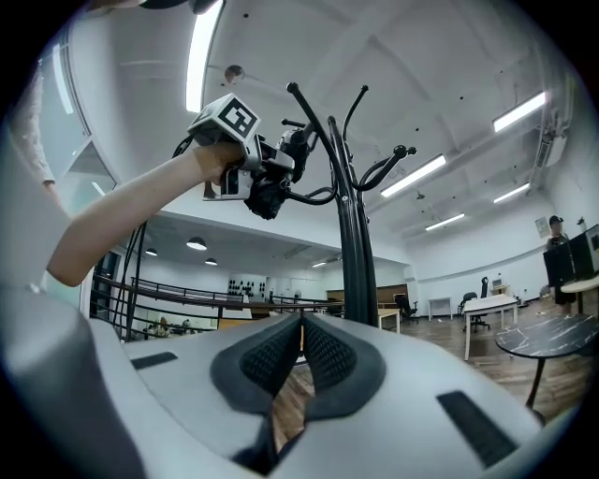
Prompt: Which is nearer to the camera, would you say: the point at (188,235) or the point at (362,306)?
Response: The point at (362,306)

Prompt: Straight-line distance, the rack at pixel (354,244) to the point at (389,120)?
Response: Approximately 2.90 m

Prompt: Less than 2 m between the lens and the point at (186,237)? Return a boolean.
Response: False

